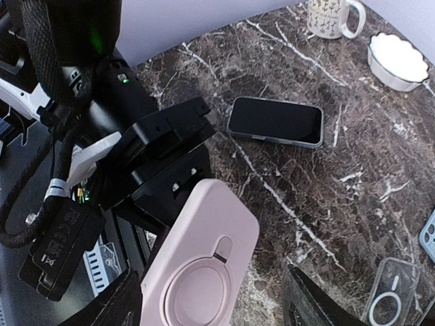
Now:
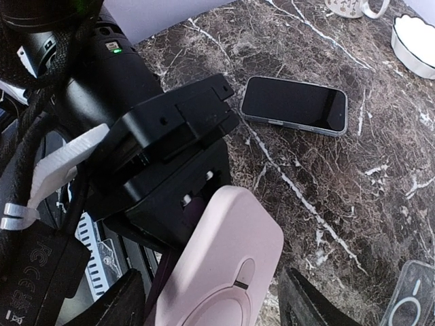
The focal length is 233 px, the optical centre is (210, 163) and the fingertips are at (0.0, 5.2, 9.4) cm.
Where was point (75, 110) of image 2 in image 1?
[96, 123]
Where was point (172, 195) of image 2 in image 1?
[165, 182]
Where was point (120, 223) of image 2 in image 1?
[126, 207]
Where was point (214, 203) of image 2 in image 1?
[196, 189]
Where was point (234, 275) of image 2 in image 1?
[213, 247]
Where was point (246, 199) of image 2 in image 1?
[221, 188]
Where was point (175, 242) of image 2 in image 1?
[167, 220]
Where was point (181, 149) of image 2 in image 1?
[170, 149]
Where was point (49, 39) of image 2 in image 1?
[74, 70]
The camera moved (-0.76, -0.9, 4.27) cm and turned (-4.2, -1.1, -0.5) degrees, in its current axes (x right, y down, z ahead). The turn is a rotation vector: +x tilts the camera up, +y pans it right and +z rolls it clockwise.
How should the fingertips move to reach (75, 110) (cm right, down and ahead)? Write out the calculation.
Same point in image 1: (96, 123)
Lens distortion: too large to triangulate
Depth by eye ≈ 9.1 cm
Right of the camera ≈ -6.1 cm
Down from the camera ≈ -2.4 cm
Offset = (right, down, depth) - fingertips = (-6.1, -2.4, 9.1) - (0.0, 5.2, 9.4) = (-6.1, -7.6, -0.3) cm
If I closed now, would that point be between the fingertips? no
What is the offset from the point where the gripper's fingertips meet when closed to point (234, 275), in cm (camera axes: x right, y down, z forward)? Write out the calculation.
Same point in image 1: (213, 247)
Lens distortion: large, but it has little effect on this depth
Without the rotation = (213, 247) rotated by (4.2, 1.1, 0.5) degrees = (217, 228)
Parallax in y = 228 - 275 = -47 px
Pixels from centre = 228 - 163 = 65 px
Depth = (focal length * move down - pixels from centre * move ahead) / parallax = (233 * (-0.9) - 65 * 4.27) / (-47) = (-209.7 - 277.55) / (-47) = -487.25 / (-47) = 10.4 cm
Right of the camera ≈ 1.1 cm
Down from the camera ≈ 5.4 cm
Offset = (right, down, depth) - fingertips = (1.1, 5.4, 10.4) - (0.0, 5.2, 9.4) = (1.1, 0.2, 1.0) cm
If I closed now, would that point be between the fingertips? maybe
